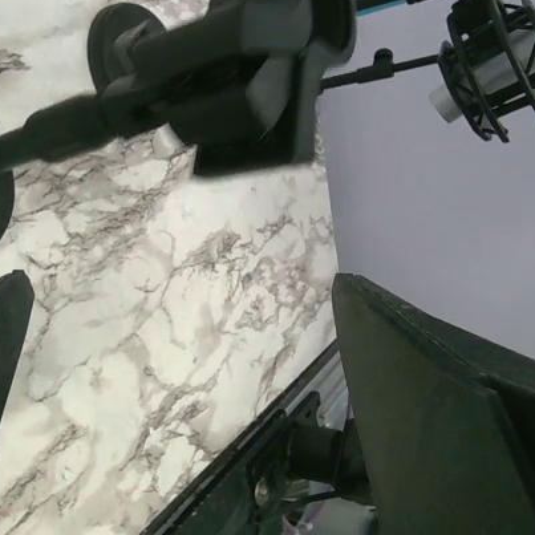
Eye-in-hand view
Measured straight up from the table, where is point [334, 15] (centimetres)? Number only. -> 23.9
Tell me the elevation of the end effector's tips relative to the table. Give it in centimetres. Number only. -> 21.0
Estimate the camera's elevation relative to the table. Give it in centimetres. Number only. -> 30.0
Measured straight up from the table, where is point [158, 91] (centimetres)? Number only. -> 19.6
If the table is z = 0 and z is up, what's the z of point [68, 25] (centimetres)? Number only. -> 0.0
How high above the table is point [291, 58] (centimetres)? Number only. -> 23.5
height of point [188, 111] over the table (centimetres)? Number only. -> 20.9
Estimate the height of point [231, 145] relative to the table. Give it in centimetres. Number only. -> 21.5
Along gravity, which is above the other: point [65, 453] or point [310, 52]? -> point [310, 52]
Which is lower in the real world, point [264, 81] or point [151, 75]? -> point [151, 75]
